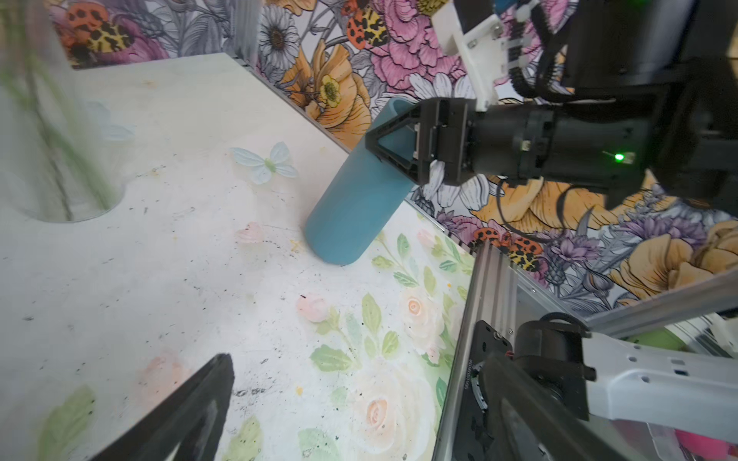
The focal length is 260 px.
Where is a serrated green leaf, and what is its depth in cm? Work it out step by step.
Position in the image: (331, 359)
Opposite edges: (312, 353), (350, 367)
Apparent size = √((350 − 312)² + (367 − 353)²) = 40 px
Actual size ≈ 5.0 cm
Distance = focal length × actual size ÷ apparent size = 260 × 5.0 ÷ 40 = 32.5 cm
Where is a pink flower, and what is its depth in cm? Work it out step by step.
Position in the image: (313, 308)
Opposite edges: (299, 297), (326, 318)
Apparent size = √((326 − 299)² + (318 − 297)²) = 34 px
Actual size ≈ 4.4 cm
Distance = focal length × actual size ÷ apparent size = 260 × 4.4 ÷ 34 = 33.6 cm
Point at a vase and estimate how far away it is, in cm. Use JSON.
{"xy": [60, 181], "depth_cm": 25.4}
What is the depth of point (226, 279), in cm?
31.7
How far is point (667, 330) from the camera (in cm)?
50.0
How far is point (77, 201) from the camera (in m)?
0.27
